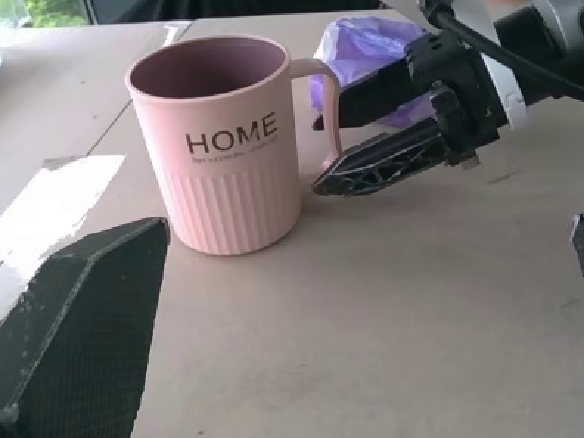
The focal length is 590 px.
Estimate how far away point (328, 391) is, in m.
0.238
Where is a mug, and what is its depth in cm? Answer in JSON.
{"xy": [211, 99], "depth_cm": 24.7}
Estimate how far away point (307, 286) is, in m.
0.288
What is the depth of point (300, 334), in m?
0.264
